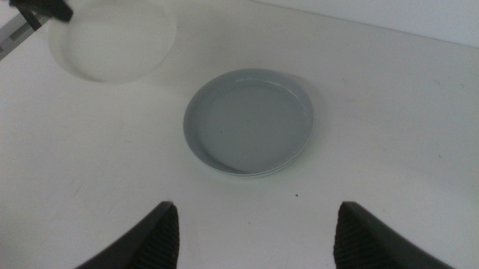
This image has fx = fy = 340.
The grey bowl is approximately 184 millimetres in width.
